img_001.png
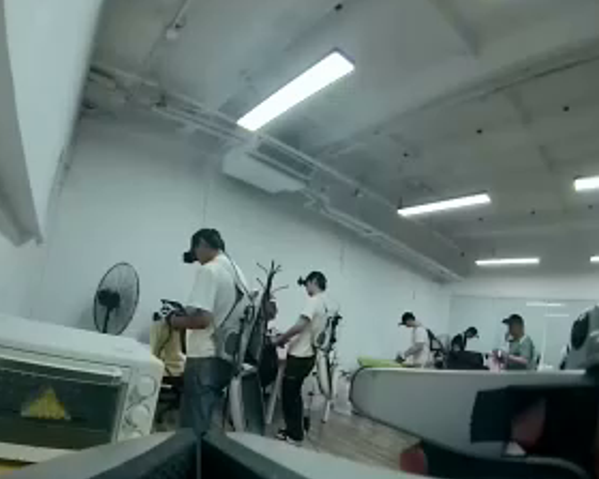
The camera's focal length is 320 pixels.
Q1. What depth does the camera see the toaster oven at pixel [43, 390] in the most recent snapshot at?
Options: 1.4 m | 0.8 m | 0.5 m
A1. 0.5 m

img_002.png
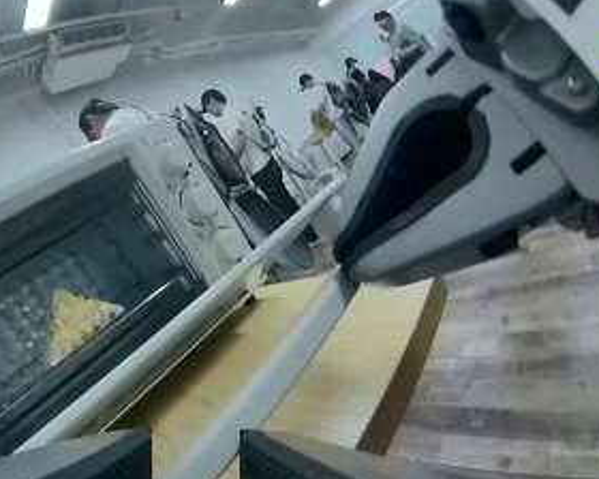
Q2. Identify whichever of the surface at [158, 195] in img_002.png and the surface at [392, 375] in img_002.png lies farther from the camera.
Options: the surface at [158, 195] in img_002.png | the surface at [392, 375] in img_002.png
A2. the surface at [158, 195] in img_002.png

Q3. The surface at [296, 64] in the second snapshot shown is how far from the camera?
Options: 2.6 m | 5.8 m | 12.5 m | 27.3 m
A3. 5.8 m

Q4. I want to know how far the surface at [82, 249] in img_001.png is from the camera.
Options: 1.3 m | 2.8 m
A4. 2.8 m

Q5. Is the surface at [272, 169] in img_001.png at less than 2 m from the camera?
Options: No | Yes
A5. No

